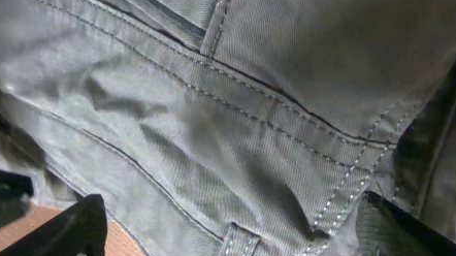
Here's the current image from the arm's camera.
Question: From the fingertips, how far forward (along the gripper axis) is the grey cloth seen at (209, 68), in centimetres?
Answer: approx. 2.4cm

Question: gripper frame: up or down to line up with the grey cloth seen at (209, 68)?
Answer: up

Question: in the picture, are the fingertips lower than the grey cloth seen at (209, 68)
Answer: yes

